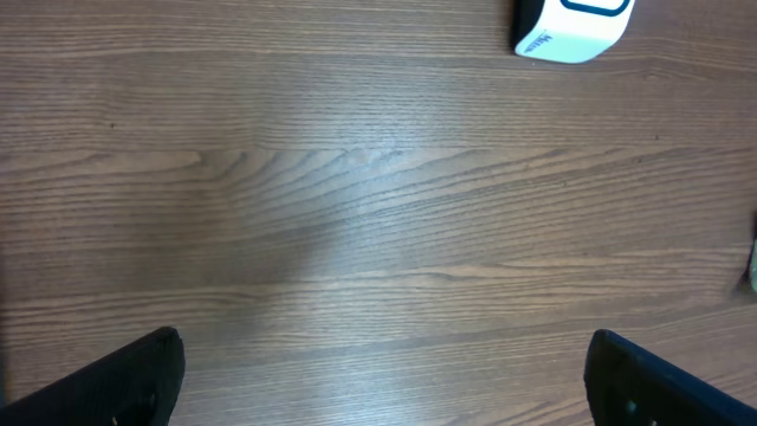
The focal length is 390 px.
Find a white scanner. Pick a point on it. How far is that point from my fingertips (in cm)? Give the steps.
Where the fingertips would meet: at (376, 349), depth: about 9.5 cm
White scanner: at (569, 30), depth: about 34.6 cm
Ahead = object depth - fingertip depth = 34.6 - 9.5 = 25.1 cm
Right of the fingertips: about 17.3 cm
Down from the fingertips: about -20.1 cm
Straight-line distance = sqrt(ahead^2 + right^2 + down^2) = sqrt(25.1^2 + 17.3^2 + (-20.1)^2) = 36.5 cm
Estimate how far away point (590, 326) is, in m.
0.440
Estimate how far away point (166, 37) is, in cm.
32.9
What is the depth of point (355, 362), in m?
0.382
